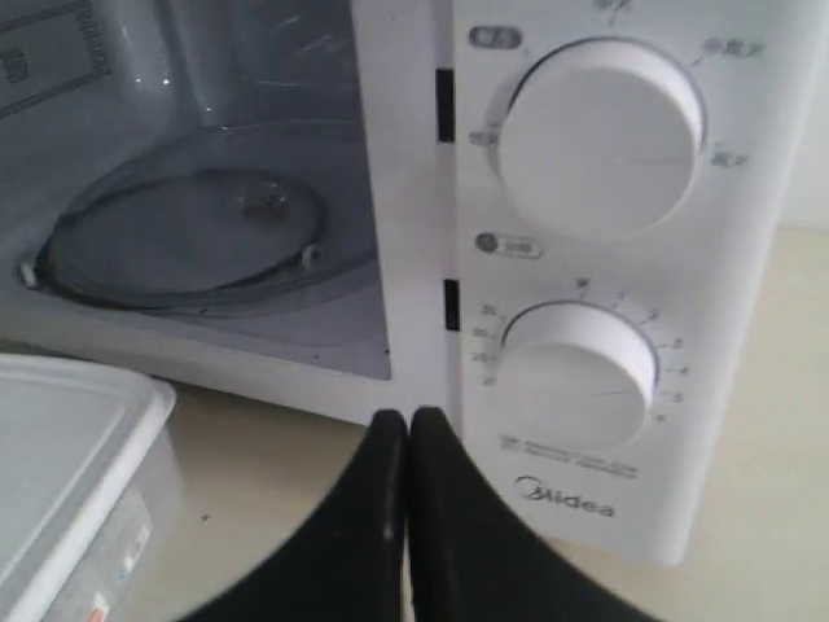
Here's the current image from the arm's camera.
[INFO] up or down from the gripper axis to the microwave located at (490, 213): up
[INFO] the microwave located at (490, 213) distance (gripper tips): 8.2 cm
